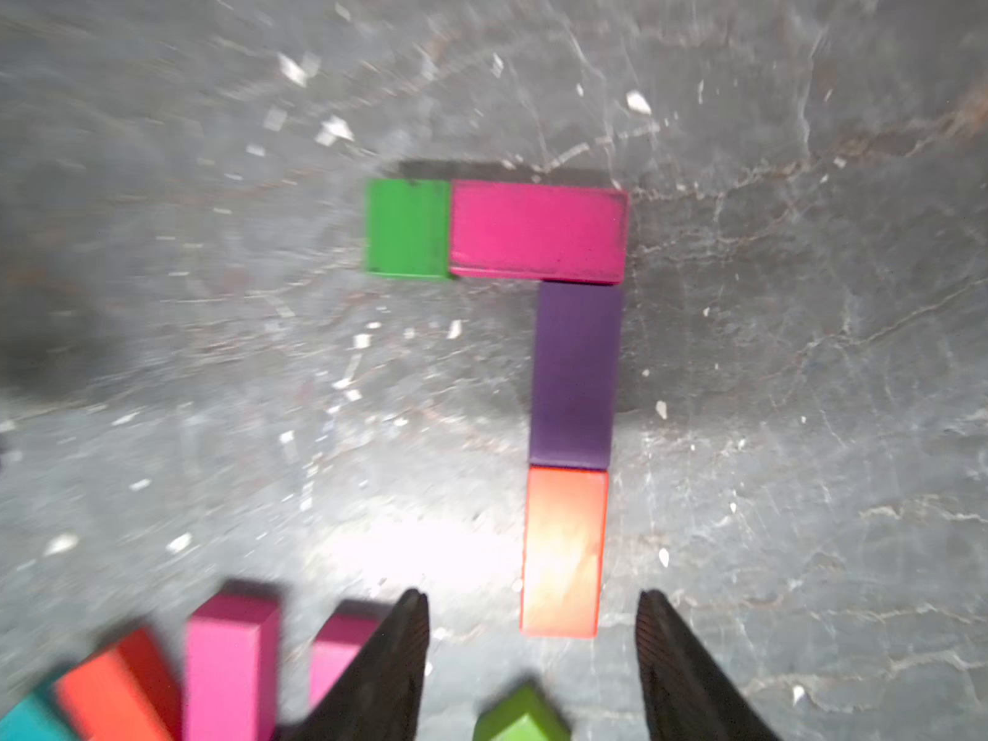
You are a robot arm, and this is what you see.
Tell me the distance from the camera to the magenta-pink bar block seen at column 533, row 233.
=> 14.2 centimeters.
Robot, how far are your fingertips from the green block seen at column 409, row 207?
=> Roughly 12.2 centimeters.
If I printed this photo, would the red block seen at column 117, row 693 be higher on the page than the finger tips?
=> No.
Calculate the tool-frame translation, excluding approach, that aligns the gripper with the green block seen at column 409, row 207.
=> The gripper should go 4.6 centimeters to the left and 7.1 centimeters up.
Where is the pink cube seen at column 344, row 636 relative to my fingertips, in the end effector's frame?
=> The fingertips will meet the pink cube seen at column 344, row 636 after a gripper-frame move of 7.7 centimeters to the left, 7.2 centimeters down and 4.0 centimeters forward.
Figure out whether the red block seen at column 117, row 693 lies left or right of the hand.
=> I'm going with left.
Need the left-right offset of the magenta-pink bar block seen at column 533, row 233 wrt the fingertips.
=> That's 0.3 centimeters to the left.
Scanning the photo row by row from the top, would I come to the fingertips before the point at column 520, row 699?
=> Yes.
